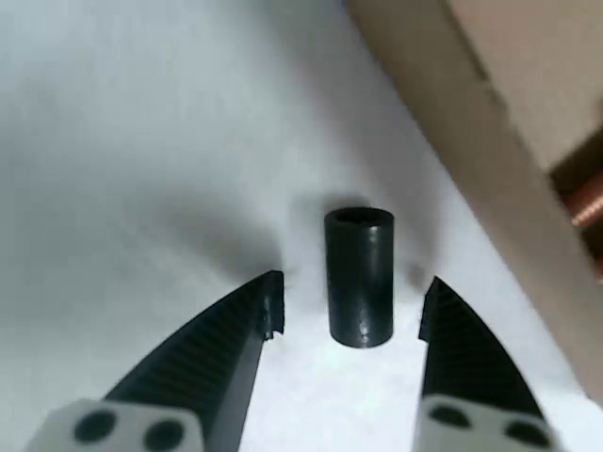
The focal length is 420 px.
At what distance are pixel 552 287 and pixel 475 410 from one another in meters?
0.04

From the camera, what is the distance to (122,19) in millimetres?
103

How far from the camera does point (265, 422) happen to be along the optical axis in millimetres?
140

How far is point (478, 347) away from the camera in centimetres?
9.7

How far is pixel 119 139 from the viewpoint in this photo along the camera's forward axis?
111 mm

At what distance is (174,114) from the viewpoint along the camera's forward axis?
110mm

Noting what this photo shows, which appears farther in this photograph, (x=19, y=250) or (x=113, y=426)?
(x=19, y=250)

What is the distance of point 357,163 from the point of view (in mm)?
117

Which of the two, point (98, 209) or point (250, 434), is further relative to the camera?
point (250, 434)

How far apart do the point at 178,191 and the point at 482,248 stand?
0.293ft

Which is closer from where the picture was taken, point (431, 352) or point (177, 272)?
point (431, 352)

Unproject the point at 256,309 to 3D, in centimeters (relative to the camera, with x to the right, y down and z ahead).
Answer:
(-1.4, 2.1, 11.0)

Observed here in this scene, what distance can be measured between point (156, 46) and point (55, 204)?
0.05 m

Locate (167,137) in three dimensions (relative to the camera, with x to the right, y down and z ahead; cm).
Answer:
(-3.7, -2.3, 11.2)

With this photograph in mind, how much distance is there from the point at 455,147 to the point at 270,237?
55mm

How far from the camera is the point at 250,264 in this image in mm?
124

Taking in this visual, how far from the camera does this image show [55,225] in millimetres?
117

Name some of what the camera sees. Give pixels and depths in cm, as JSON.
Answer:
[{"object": "box", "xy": [485, 141], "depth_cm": 8.2}, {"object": "sleeve", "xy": [358, 275], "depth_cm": 11.2}, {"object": "desk", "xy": [142, 141], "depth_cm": 11.2}]
